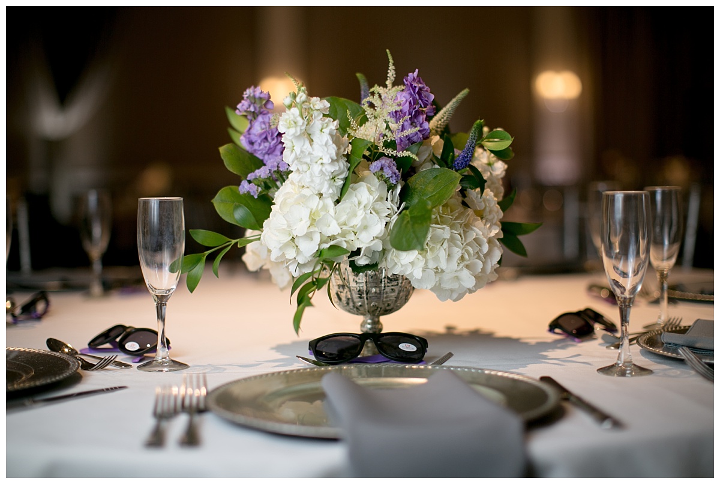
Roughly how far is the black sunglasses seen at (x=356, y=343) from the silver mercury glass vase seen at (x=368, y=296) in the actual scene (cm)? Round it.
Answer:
9 cm
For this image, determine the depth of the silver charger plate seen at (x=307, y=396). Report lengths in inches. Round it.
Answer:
45 in
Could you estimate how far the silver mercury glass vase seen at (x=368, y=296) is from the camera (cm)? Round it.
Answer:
141 cm
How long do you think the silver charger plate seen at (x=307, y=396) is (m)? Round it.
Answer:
0.35 m
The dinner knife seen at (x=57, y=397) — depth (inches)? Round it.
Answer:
45 in
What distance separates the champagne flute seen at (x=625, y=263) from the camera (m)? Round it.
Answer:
1.26 m
